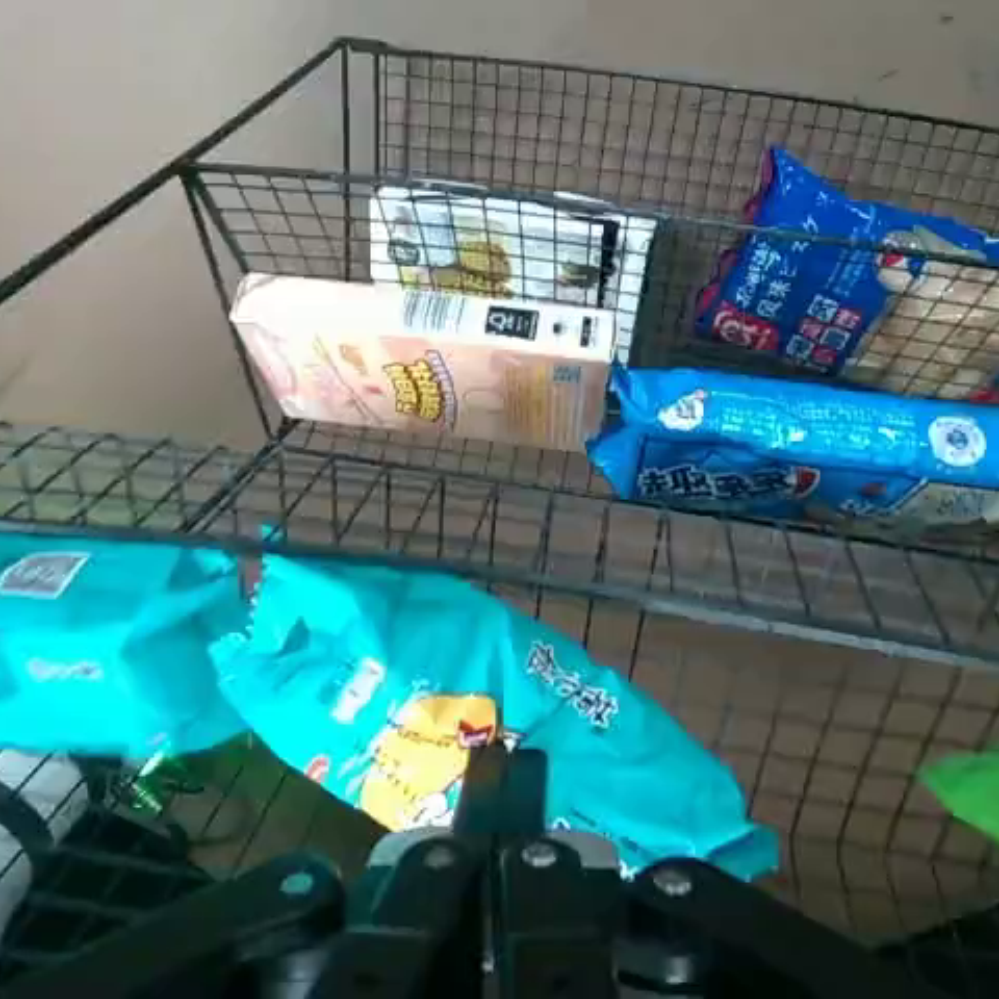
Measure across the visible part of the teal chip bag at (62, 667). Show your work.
Real size ≈ 4.9 cm
Endpoints: (59, 749), (68, 539)
Size in pixels = √((68 - 59)² + (749 - 539)²) = 210 px
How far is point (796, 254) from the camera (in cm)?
42.7
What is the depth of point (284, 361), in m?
0.343
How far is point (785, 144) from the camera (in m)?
0.453
